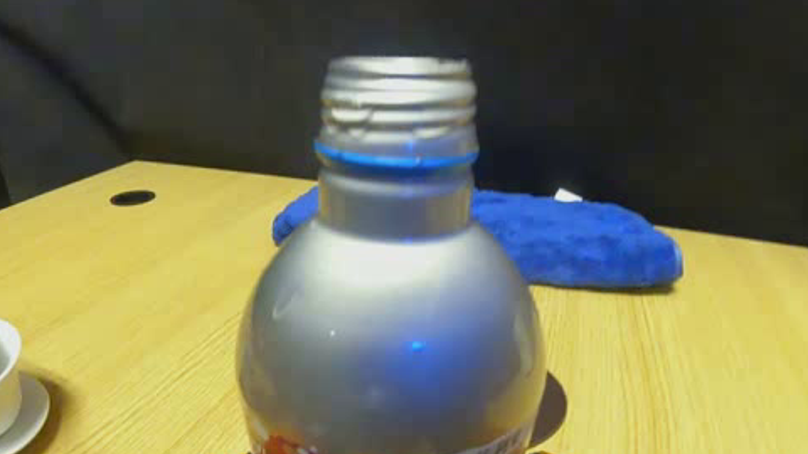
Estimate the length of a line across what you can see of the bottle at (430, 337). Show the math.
Real size ≈ 5.2 cm
Edge pixels: (239, 379), (537, 314)
Size in pixels = √((537 - 239)² + (379 - 314)²) = 305 px
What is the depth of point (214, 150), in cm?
60.5
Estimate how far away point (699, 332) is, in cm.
29.8
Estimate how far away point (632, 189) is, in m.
0.44
